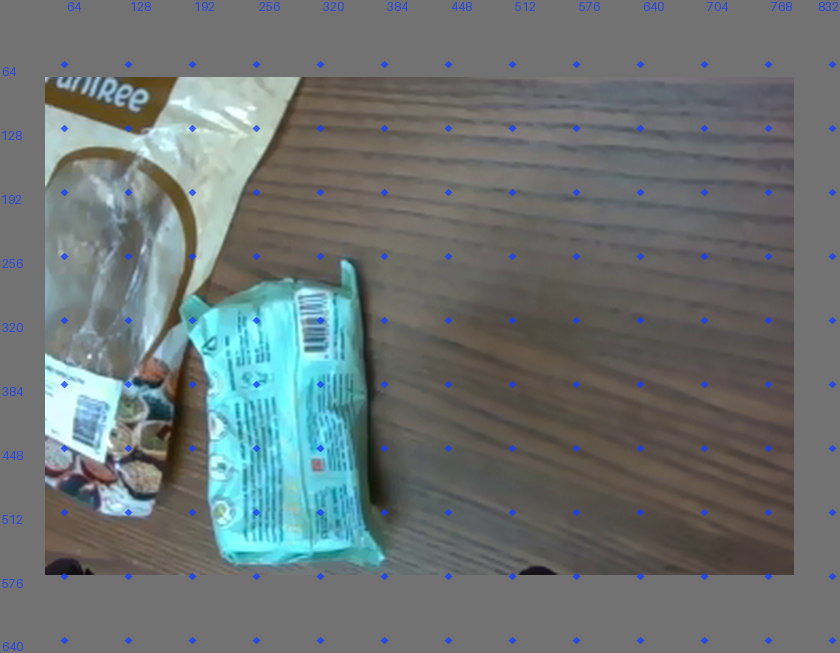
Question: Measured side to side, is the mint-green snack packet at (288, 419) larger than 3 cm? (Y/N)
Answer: Y.

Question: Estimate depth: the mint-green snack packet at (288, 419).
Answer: About 28.9 cm.

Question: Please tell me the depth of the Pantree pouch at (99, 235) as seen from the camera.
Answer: About 29.1 cm.

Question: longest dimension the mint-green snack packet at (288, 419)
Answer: About 11.8 cm.

